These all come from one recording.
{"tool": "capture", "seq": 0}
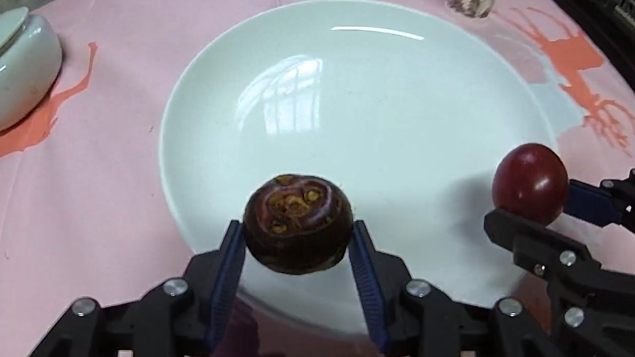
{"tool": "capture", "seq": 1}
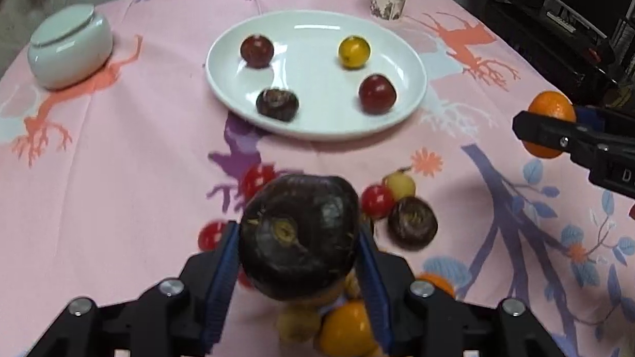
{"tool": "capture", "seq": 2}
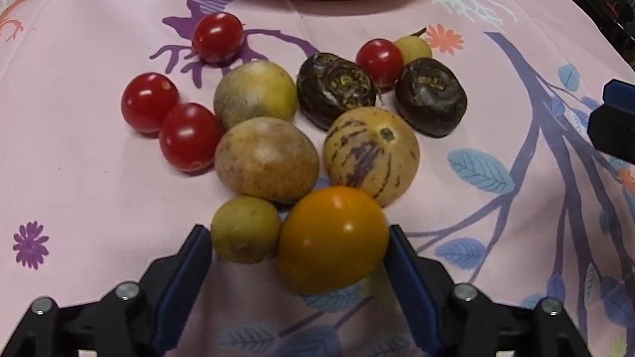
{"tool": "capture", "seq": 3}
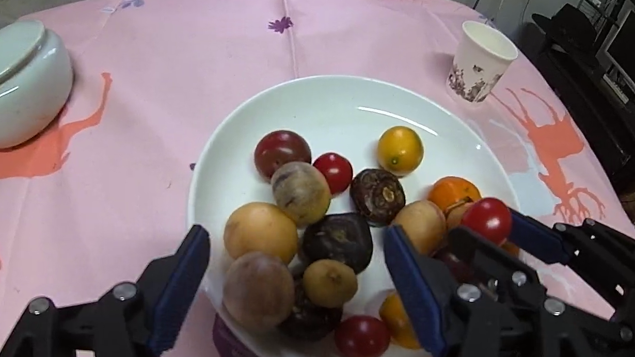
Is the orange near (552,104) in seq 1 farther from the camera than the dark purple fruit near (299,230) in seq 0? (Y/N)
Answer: Y.
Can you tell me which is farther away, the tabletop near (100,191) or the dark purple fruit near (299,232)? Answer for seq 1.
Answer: tabletop
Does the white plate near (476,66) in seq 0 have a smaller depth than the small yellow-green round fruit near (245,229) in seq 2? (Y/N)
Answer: N.
